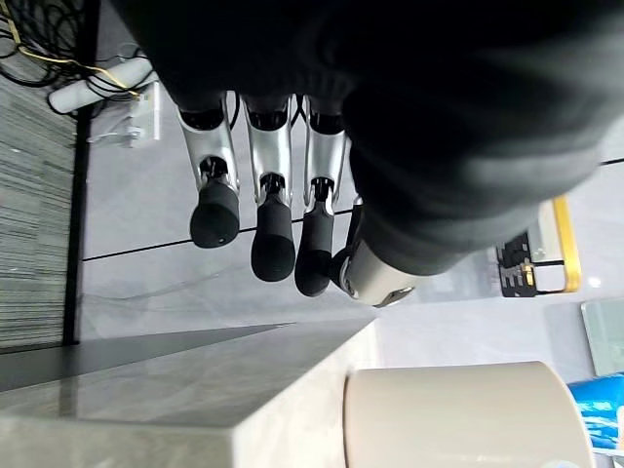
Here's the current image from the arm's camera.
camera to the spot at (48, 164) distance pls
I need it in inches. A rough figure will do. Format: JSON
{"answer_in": 28}
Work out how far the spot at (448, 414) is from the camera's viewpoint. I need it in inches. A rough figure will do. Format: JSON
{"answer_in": 7}
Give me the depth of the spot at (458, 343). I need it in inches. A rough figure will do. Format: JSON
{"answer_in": 20}
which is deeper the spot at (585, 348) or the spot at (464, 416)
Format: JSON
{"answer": "spot at (585, 348)"}
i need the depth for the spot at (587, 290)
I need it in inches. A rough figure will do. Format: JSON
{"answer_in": 18}
